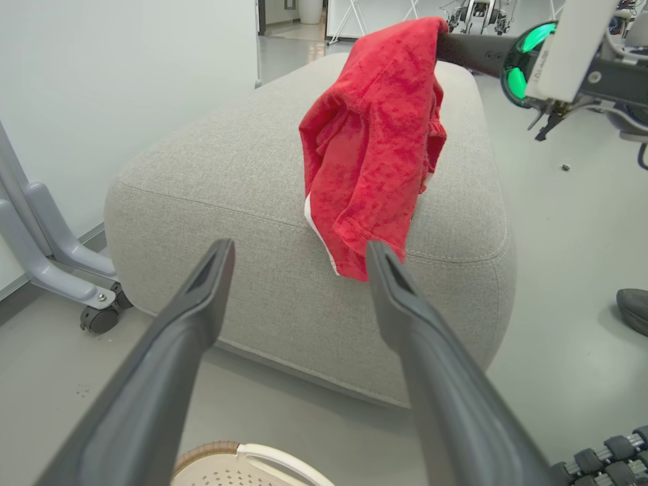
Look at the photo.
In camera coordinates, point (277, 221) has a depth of 39 cm.
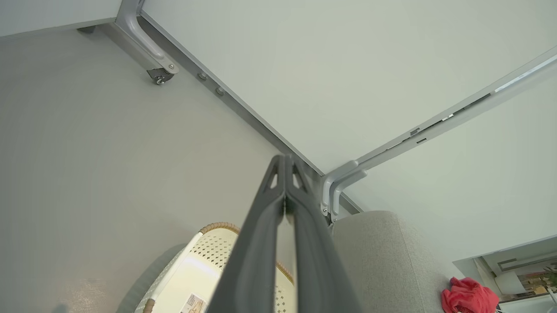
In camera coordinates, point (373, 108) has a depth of 79 cm.
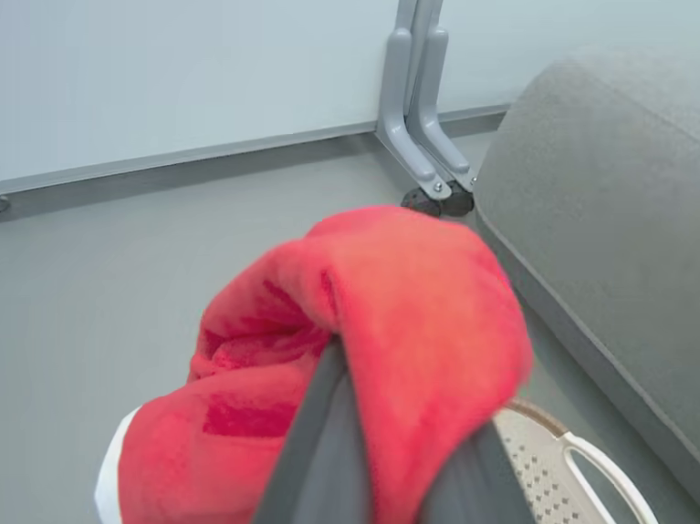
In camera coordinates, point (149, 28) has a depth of 56 cm.
